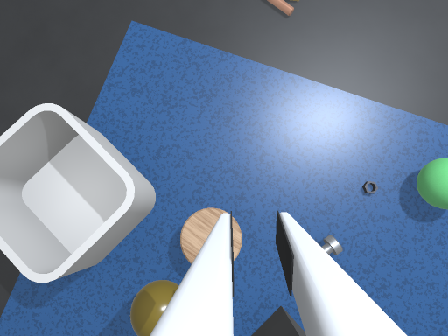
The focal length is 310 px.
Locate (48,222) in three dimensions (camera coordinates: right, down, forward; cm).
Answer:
(-14.3, 4.4, 25.6)

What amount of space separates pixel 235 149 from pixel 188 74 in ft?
0.262

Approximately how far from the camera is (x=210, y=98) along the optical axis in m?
0.275

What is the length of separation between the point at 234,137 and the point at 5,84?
209 millimetres

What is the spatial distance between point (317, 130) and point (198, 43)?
0.132 meters

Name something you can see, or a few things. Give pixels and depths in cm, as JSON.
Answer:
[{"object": "cylinder", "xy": [201, 230], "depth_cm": 23.2}, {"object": "nut", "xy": [372, 185], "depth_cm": 25.9}, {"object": "ball", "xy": [151, 305], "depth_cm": 21.0}, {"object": "bin", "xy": [64, 194], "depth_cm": 26.0}]

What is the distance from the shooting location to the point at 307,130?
269 mm

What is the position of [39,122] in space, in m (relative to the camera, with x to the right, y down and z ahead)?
(-0.129, -0.032, 0.219)

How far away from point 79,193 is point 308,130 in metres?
0.200

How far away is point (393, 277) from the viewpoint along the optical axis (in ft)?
0.821

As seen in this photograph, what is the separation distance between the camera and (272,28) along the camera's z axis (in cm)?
28.5

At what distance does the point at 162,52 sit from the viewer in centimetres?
28.2

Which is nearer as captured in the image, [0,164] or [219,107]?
[0,164]

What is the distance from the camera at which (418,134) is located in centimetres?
26.8

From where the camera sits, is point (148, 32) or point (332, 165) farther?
point (148, 32)

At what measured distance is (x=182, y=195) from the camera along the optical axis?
26.2 centimetres

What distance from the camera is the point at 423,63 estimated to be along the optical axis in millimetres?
278

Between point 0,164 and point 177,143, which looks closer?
point 0,164
